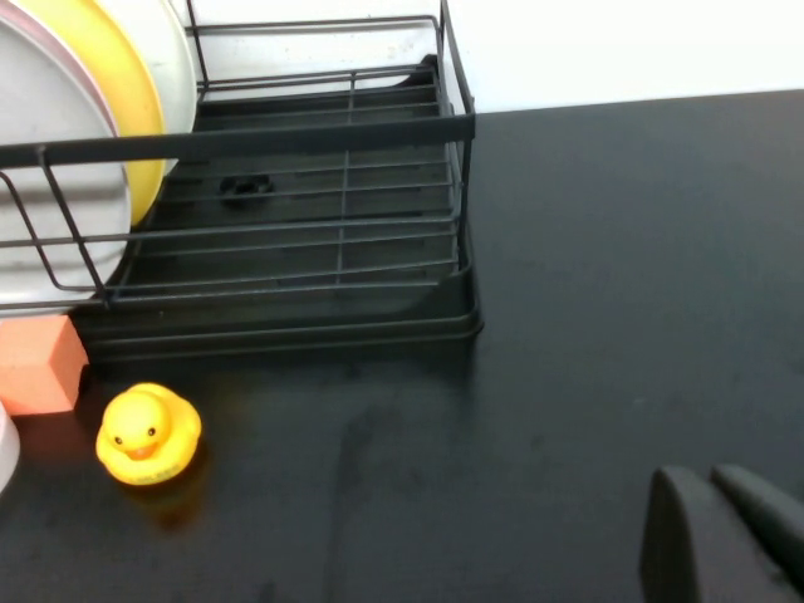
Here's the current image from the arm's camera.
The way the plate seen at (x=40, y=69) must go, vertically in the frame, to land at the toy duck seen at (x=148, y=434) is down.
In this shot, the vertical image direction of the rack seen at (x=305, y=225) with respect to the toy duck seen at (x=148, y=434) is up.
Toward the orange cube seen at (x=43, y=354), the plate seen at (x=40, y=69) must move in the image in this vertical direction: down.
The toy duck seen at (x=148, y=434), as compared with the rack seen at (x=305, y=225), is found further to the left in the image.
Centring the plate seen at (x=40, y=69) horizontally in the photo means moving it to the right.
Carrying the rack seen at (x=305, y=225) to the orange cube seen at (x=43, y=354) means a horizontal move to the left in the frame.
